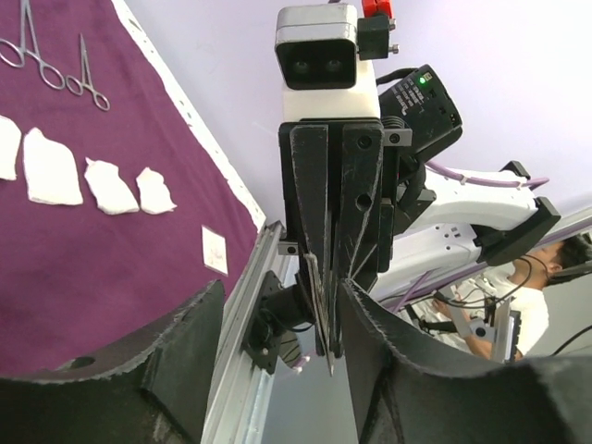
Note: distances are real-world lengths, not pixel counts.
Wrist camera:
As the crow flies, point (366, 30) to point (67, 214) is 30.9 centimetres.
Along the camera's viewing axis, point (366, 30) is 18.6 centimetres out.
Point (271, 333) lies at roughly 55.6 centimetres from the camera.
